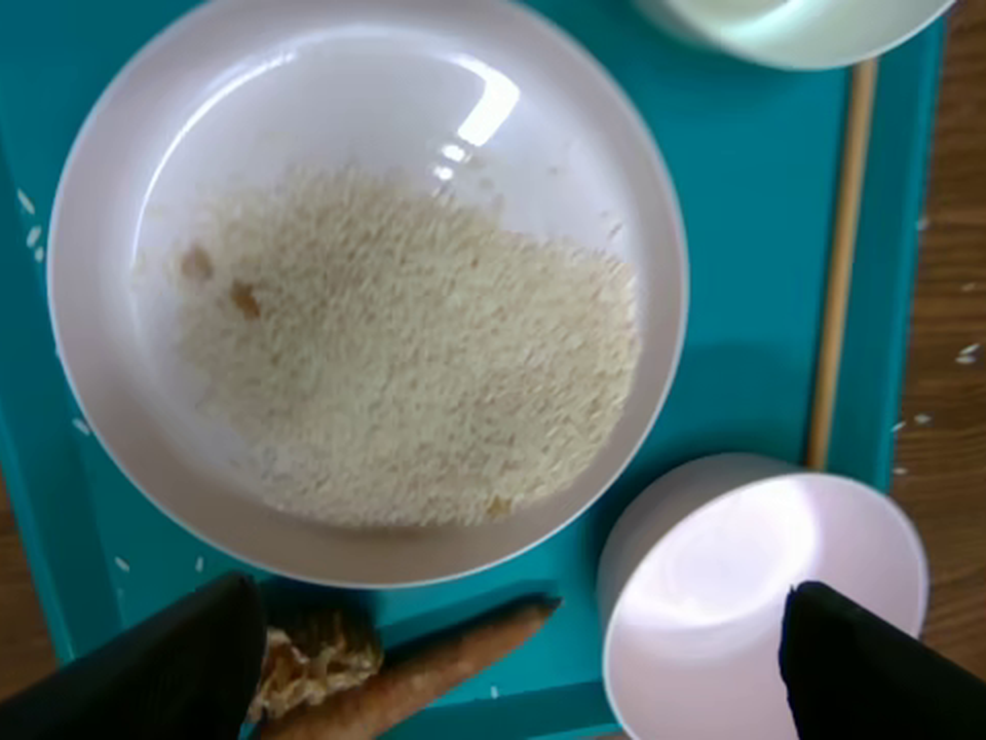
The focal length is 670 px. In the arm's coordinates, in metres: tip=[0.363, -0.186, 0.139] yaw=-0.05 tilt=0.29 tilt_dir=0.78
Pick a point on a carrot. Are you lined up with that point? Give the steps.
Carrot: at (465, 658)
Spot straight below the gripper: (445, 378)
Offset right in the image ≈ 0.004 m
Offset up in the image ≈ -0.105 m
Image right, in the arm's axes = (cos(yaw), sin(yaw)) = (cos(-0.05), sin(-0.05)) = (0.999, -0.050)
Image up, in the arm's axes = (-sin(yaw), cos(yaw)) = (0.050, 0.999)
Move = offset right * image right + offset up * image up = 0.004 * (0.999, -0.050) + (-0.105) * (0.050, 0.999) = (-0.001, -0.105) m
New position = tip + move = (0.363, -0.186) + (-0.001, -0.105) = (0.362, -0.291) m
Distance to move = sqrt((-0.001)^2 + (-0.105)^2) = 0.105 m
Lined up (within 0.02 m)? 0.105 >= 0.02, so no
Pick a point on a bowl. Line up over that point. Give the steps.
Bowl: at (761, 599)
Spot straight below the gripper: (445, 378)
Offset right in the image ≈ 0.125 m
Offset up in the image ≈ -0.098 m
Image right, in the arm's axes = (cos(yaw), sin(yaw)) = (cos(-0.05), sin(-0.05)) = (0.999, -0.050)
Image up, in the arm's axes = (-sin(yaw), cos(yaw)) = (0.050, 0.999)
Move = offset right * image right + offset up * image up = 0.125 * (0.999, -0.050) + (-0.098) * (0.050, 0.999) = (0.120, -0.104) m
New position = tip + move = (0.363, -0.186) + (0.120, -0.104) = (0.483, -0.290) m
Distance to move = sqrt(0.120^2 + (-0.104)^2) = 0.159 m
Lined up before moving (within 0.02 m)? 0.159 >= 0.02, so no
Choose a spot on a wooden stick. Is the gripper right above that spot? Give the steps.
Wooden stick: at (843, 270)
Spot straight below the gripper: (445, 378)
Offset right in the image ≈ 0.146 m
Offset up in the image ≈ 0.033 m
Image right, in the arm's axes = (cos(yaw), sin(yaw)) = (cos(-0.05), sin(-0.05)) = (0.999, -0.050)
Image up, in the arm's axes = (-sin(yaw), cos(yaw)) = (0.050, 0.999)
Move = offset right * image right + offset up * image up = 0.146 * (0.999, -0.050) + 0.033 * (0.050, 0.999) = (0.148, 0.026) m
New position = tip + move = (0.363, -0.186) + (0.148, 0.026) = (0.511, -0.160) m
Distance to move = sqrt(0.148^2 + 0.026^2) = 0.150 m
Lined up (within 0.02 m)? 0.150 >= 0.02, so no
